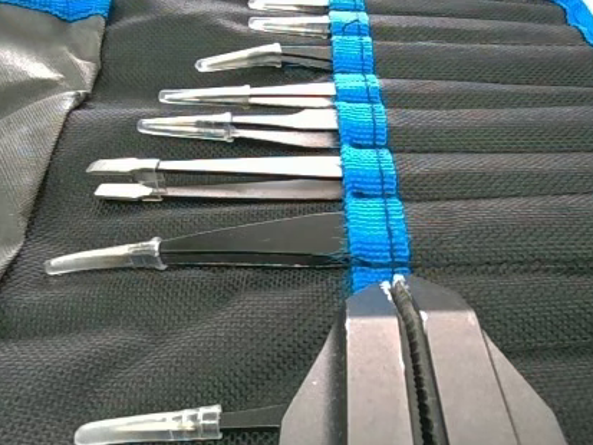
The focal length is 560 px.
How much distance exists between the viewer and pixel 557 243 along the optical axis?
122 mm

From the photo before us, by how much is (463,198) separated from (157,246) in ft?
0.237

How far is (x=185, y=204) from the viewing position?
142 millimetres

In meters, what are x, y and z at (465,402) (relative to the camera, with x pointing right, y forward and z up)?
(0.019, 0.062, -0.021)

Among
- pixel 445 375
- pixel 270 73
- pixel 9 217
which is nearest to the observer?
pixel 445 375

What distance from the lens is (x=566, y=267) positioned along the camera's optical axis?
0.118 m

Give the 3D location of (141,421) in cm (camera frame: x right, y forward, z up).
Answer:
(-2.7, 10.0, -3.5)

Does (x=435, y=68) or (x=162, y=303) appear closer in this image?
(x=162, y=303)

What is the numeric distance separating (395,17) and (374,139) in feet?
0.223

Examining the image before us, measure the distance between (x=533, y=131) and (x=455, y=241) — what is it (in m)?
0.052

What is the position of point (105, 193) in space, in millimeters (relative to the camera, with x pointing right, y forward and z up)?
(-47, 143, 7)

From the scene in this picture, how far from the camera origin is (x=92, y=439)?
0.328 feet

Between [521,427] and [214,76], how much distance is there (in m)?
0.145

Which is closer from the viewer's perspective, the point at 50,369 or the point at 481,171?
the point at 50,369

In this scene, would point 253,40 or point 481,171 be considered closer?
point 481,171

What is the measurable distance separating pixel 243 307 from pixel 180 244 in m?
0.022

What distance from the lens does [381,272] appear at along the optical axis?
11.9cm

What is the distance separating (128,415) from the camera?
0.103 m

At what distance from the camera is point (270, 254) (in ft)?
0.408

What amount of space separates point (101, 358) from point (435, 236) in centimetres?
7.4

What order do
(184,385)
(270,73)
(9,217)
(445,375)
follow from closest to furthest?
(445,375)
(184,385)
(9,217)
(270,73)

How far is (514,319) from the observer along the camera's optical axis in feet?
0.362

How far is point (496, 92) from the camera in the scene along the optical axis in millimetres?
168
